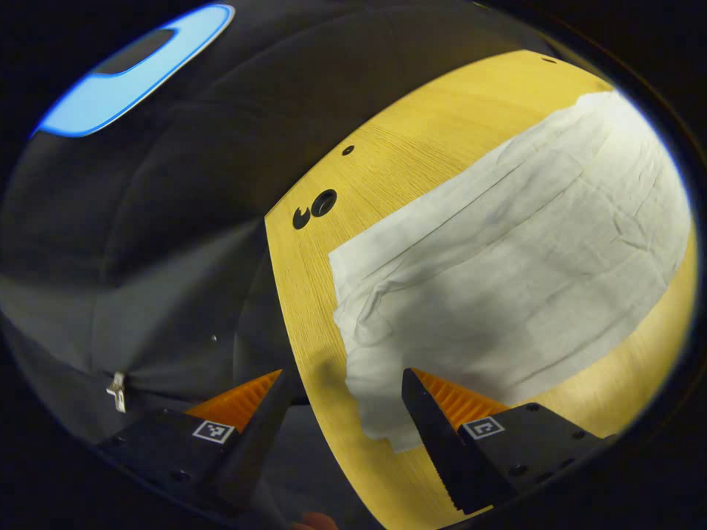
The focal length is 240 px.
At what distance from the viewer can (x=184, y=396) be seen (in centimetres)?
35.6

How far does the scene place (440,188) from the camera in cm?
23.8

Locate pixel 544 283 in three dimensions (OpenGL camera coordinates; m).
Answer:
(0.147, -0.015, -0.137)

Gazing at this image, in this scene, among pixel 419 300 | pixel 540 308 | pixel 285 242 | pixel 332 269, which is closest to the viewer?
pixel 540 308

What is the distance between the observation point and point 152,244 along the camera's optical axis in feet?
1.055

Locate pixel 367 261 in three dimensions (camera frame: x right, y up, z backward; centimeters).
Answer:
(1.5, 0.4, -26.3)

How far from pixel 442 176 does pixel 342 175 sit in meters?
0.184

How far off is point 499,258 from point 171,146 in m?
0.428

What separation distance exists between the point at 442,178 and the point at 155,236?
477 millimetres

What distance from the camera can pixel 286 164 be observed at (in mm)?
399

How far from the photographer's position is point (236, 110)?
240mm

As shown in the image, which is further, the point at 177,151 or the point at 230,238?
the point at 230,238

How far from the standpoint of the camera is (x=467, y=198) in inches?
8.27

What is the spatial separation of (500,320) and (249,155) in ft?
1.400

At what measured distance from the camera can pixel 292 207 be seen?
1.409 ft

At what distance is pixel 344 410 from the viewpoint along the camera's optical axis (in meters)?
0.201

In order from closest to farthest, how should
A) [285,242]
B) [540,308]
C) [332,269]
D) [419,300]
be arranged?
[540,308]
[419,300]
[332,269]
[285,242]

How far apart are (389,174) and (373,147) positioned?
0.330ft

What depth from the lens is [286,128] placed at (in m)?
0.323

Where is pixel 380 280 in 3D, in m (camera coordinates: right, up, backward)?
(0.028, -0.018, -0.239)

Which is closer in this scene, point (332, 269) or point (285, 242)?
point (332, 269)

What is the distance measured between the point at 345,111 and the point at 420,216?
29.5cm

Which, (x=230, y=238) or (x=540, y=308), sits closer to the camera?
(x=540, y=308)
